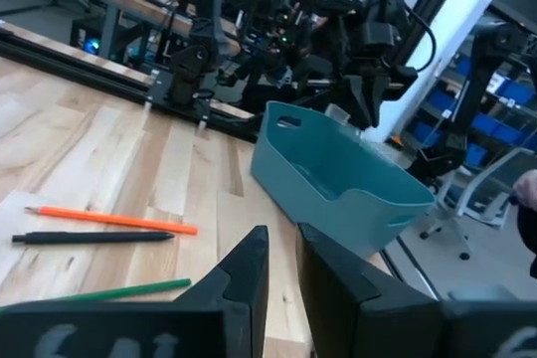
Is the green pencil positioned to the left or right of the gripper in this frame?
Left

how far do I still have to push forward to be even with the green pencil
14.3 cm

how far in front of the tool tip is the black pen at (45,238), along the approach
15.6 cm

